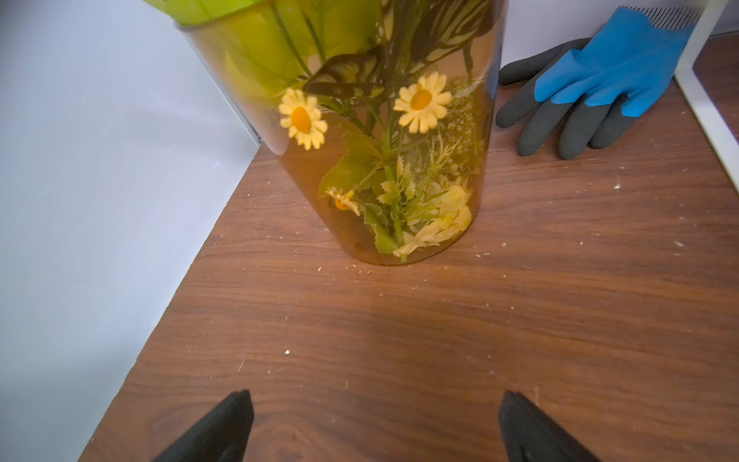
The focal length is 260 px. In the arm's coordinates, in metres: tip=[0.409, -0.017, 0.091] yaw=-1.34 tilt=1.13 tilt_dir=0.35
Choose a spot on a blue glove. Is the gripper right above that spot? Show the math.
Blue glove: at (609, 74)
Where the gripper would land: (403, 420)
Offset right in the image ≈ 0.199 m
Offset up in the image ≈ 0.223 m
Image right, in the arm's axes = (cos(yaw), sin(yaw)) = (cos(-1.34), sin(-1.34)) = (0.229, -0.973)
Image up, in the arm's axes = (-sin(yaw), cos(yaw)) = (0.973, 0.229)
Move = offset right * image right + offset up * image up = 0.199 * (0.229, -0.973) + 0.223 * (0.973, 0.229) = (0.263, -0.143) m
Goal = tip + move = (0.409, -0.017) + (0.263, -0.143) = (0.672, -0.160) m
Length of the move = sqrt(0.263^2 + (-0.143)^2) = 0.299 m
Lined up (within 0.02 m)? 0.299 >= 0.02, so no
